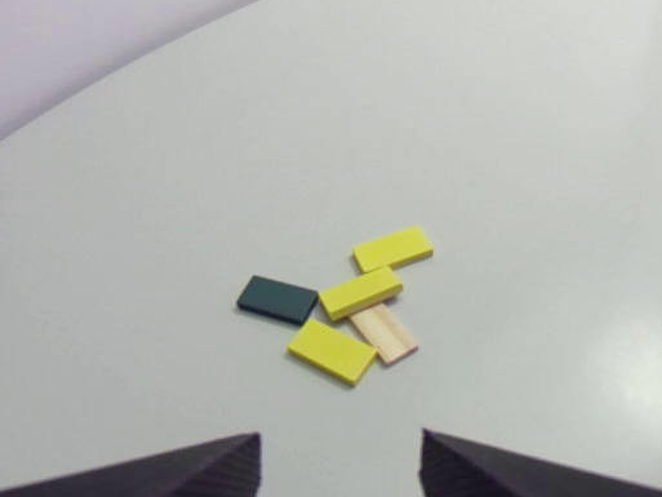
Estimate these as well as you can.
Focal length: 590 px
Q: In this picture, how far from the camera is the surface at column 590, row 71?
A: 44.2 cm from the camera.
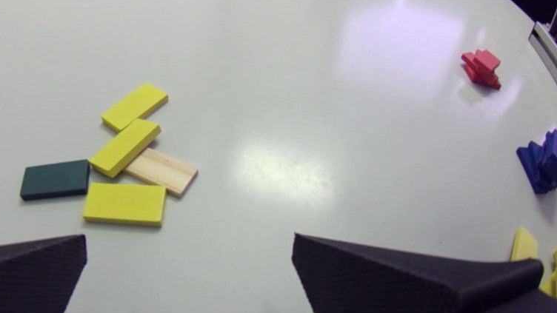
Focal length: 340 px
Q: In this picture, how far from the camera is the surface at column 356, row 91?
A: 24.4 cm from the camera.
